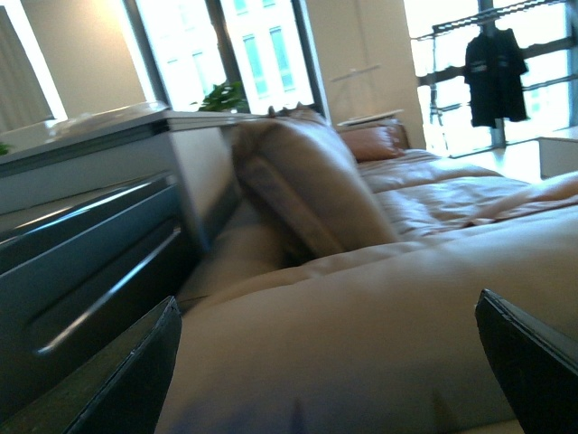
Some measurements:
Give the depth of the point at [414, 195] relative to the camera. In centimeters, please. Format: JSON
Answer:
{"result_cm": 125.1}
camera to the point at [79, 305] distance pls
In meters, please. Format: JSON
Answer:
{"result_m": 0.371}
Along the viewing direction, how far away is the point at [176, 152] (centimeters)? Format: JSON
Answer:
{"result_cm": 69.7}
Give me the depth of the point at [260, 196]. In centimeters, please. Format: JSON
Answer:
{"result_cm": 51.9}
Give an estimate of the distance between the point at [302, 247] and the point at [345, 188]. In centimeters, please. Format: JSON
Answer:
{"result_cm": 11.0}
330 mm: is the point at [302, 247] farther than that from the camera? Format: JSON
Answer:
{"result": true}
